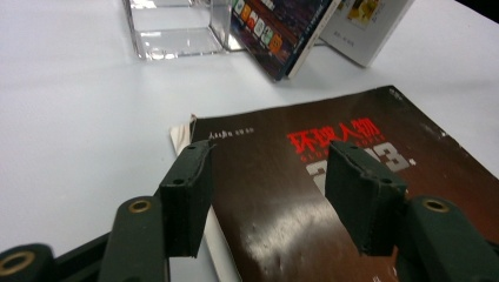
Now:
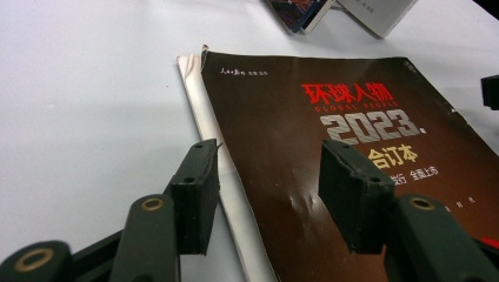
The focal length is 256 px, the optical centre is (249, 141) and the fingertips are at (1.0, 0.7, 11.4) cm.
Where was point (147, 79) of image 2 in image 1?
[144, 155]
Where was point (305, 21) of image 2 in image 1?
[287, 68]
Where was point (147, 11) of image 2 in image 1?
[142, 86]
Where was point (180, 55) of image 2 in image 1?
[172, 127]
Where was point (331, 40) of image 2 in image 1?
[315, 80]
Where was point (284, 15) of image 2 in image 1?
[266, 66]
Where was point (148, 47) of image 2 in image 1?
[143, 123]
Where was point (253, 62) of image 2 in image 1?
[239, 121]
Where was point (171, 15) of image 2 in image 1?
[162, 87]
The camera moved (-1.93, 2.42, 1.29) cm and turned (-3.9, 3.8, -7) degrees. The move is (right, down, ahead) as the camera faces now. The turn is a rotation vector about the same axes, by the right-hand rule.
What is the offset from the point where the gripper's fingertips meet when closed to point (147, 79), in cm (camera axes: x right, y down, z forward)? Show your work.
Same point in image 1: (144, 155)
Lens distortion: small
Without the rotation = (144, 155) rotated by (3.9, -3.8, 7) degrees = (124, 123)
Disparity in y = 123 - 79 = 44 px
Pixels from centre = 123 - 141 = -18 px
Depth = (focal length * move down - pixels from centre * move ahead) / disparity = (256 * 2.42 - (-18) * 1.29) / 44 = (619.52 - (-23.22)) / 44 = 642.74 / 44 = 14.6 cm
Right of the camera = (x - centre x) * depth / focal length = (147 - 249) * 14.6 / 256 = -5.8 cm
Down from the camera = (y - centre y) * depth / focal length = (79 - 141) * 14.6 / 256 = -3.5 cm
Offset = (right, down, depth) - fingertips = (-5.8, -3.5, 14.6) - (1.0, 0.7, 11.4) = (-6.8, -4.2, 3.2) cm
Between the fingers? no
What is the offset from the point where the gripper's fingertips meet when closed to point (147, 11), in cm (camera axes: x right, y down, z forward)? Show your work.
Same point in image 1: (142, 86)
Lens distortion: small
Without the rotation = (142, 86) rotated by (3.9, -3.8, 7) degrees = (128, 51)
Disparity in y = 51 - 11 = 40 px
Pixels from centre = 51 - 141 = -90 px
Depth = (focal length * move down - pixels from centre * move ahead) / disparity = (256 * 2.42 - (-90) * 1.29) / 40 = (619.52 - (-116.1)) / 40 = 735.62 / 40 = 18.4 cm
Right of the camera ~ -7.4 cm
Down from the camera ~ -9.5 cm
Offset = (right, down, depth) - fingertips = (-7.4, -9.5, 18.4) - (1.0, 0.7, 11.4) = (-8.4, -10.2, 7.0) cm
Between the fingers? no
